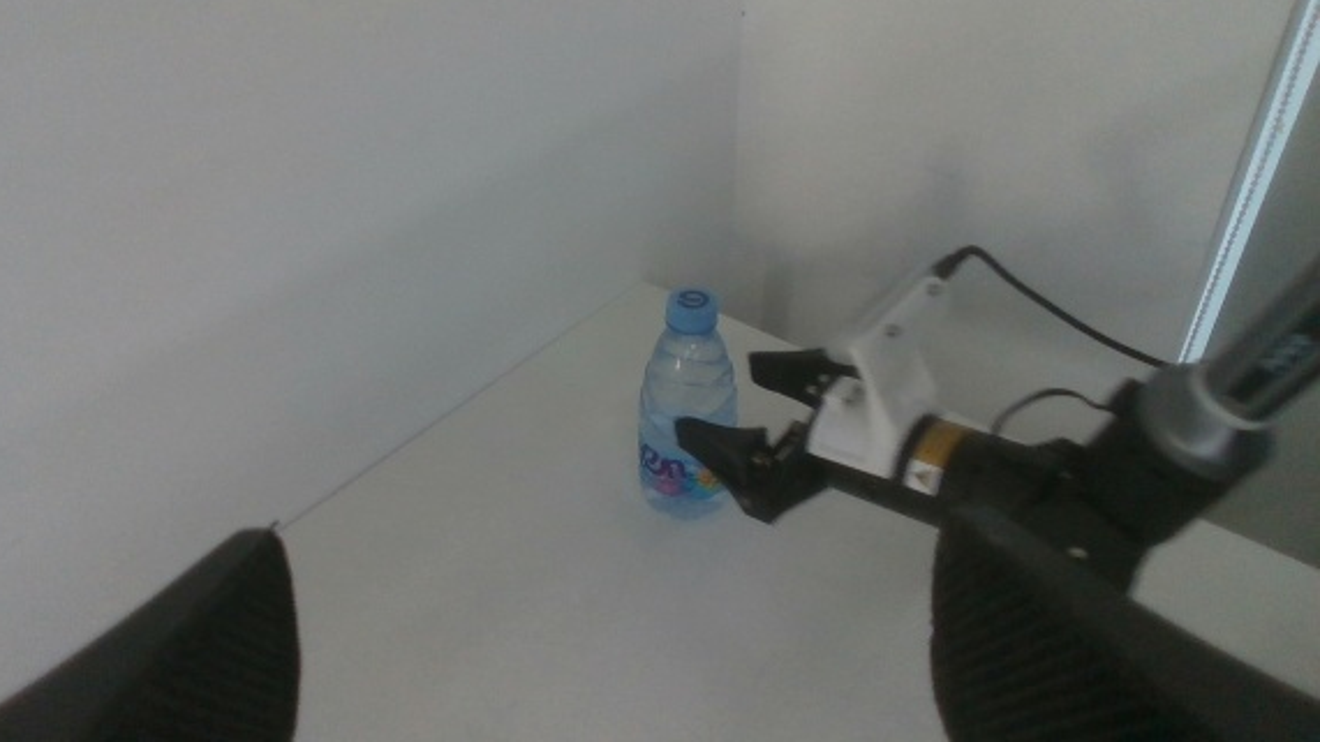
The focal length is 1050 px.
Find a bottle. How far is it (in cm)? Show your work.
Pixel: (685, 410)
Edge pixels: (639, 404), (736, 404)
Size in pixels = 736 - 639 = 97 px
True size ≈ 6.2 cm
Distance = focal length × true size / size in pixels = 1050 × 6.2 / 97 = 67.1 cm
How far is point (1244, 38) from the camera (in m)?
0.667
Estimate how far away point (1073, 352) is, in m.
0.858
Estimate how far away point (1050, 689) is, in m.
0.093
